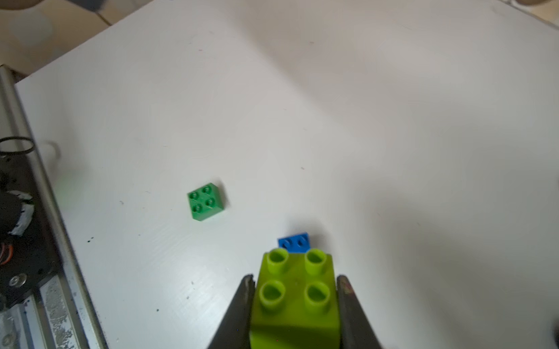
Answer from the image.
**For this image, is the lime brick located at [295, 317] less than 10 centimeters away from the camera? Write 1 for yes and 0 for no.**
1

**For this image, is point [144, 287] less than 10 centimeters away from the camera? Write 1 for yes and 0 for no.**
0

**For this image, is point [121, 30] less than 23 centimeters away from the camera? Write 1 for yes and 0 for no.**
0

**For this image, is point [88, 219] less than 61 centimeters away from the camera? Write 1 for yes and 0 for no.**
1

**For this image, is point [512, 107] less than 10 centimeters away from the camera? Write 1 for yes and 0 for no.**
0

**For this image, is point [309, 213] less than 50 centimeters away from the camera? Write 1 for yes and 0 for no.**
1

